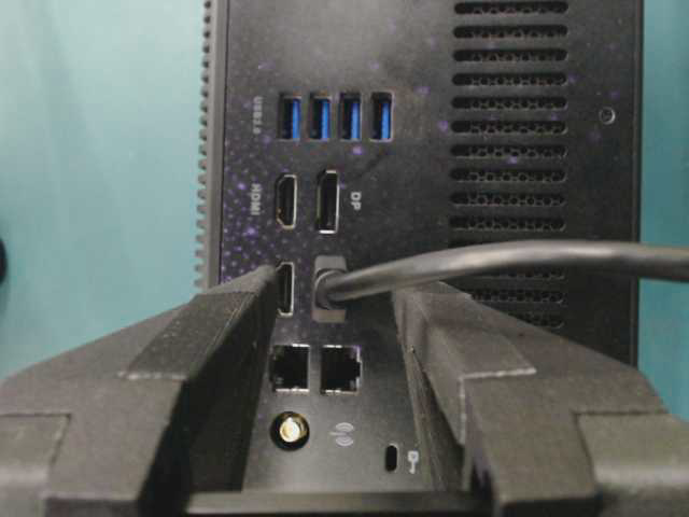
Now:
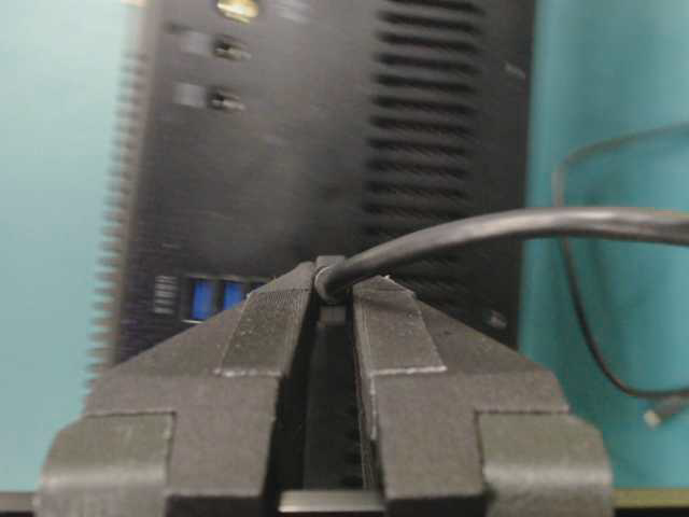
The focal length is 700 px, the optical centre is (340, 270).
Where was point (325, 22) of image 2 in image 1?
out of view
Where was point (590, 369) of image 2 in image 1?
out of view
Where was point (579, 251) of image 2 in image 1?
out of view
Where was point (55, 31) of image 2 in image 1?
out of view
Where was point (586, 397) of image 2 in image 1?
out of view
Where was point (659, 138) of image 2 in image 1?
out of view
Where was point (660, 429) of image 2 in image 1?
out of view
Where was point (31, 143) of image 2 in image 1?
[165, 54]
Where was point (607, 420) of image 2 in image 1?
out of view
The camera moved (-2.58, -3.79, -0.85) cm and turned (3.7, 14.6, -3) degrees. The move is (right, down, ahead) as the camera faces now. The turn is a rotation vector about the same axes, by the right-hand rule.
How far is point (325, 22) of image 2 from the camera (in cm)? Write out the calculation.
Match in image 1: out of view, so can't triangulate
Estimated depth ≈ 21.3 cm
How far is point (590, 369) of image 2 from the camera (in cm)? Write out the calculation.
Match in image 1: out of view, so can't triangulate
Estimated depth ≈ 41.7 cm
